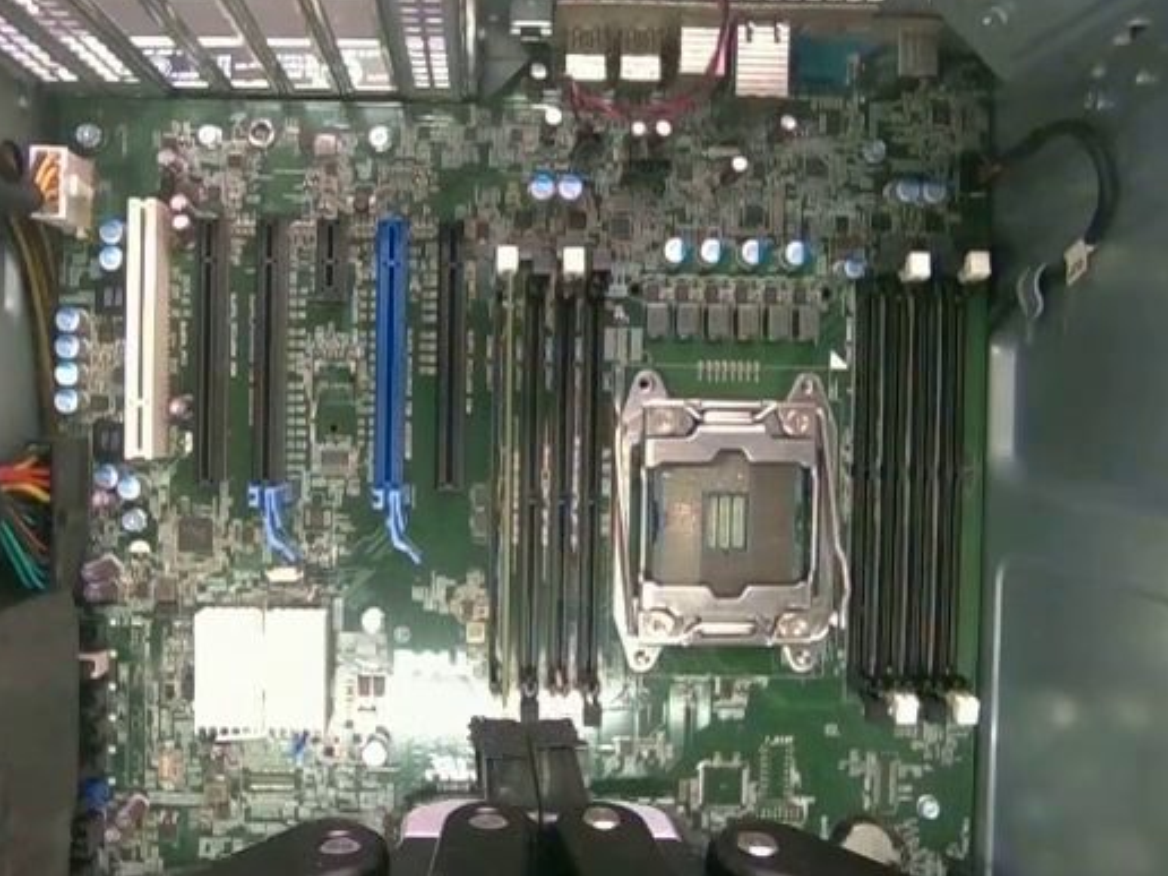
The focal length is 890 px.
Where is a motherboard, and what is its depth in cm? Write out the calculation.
Location: (512, 408)
Opposite edges: (97, 486), (978, 471)
Size in pixels = √((978 - 97)² + (486 - 471)²) = 881 px
True size ≈ 30.3 cm
Depth = focal length × true size / size in pixels = 890 × 30.3 / 881 = 30.6 cm
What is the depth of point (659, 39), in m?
0.289
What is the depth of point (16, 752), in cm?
24.8
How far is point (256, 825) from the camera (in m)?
0.310
